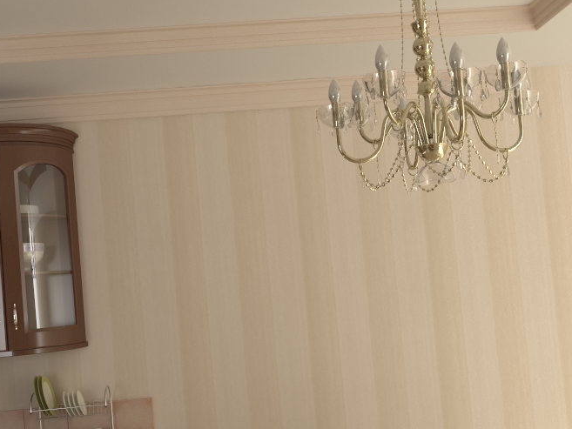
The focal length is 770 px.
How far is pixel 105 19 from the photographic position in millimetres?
3070

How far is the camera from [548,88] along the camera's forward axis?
4007 millimetres

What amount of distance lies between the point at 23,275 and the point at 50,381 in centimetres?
58

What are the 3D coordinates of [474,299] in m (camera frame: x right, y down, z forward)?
(0.93, 0.42, 3.85)

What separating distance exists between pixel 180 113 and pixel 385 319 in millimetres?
1424

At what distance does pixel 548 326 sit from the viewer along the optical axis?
12.7ft

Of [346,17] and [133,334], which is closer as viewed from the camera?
[346,17]

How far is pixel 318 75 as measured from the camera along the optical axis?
3.79 m

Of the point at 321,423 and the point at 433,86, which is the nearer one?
the point at 433,86

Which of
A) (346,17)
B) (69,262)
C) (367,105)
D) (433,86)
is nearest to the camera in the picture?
(367,105)

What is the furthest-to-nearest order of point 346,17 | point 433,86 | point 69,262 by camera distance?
1. point 69,262
2. point 346,17
3. point 433,86

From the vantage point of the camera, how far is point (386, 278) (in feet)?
12.5

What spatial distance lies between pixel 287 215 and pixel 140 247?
73 cm

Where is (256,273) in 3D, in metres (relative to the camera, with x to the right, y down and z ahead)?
(-0.14, 0.29, 3.75)

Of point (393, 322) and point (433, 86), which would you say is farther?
point (393, 322)

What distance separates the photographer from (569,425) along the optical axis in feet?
12.6

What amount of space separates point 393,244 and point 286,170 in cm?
64

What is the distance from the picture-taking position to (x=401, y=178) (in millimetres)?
3878

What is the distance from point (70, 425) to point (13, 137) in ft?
4.46

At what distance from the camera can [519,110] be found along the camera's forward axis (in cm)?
196

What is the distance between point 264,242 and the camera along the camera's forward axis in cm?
377

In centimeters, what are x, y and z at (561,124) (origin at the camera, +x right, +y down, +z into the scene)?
(140, -46, 399)

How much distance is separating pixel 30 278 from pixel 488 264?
2201 mm
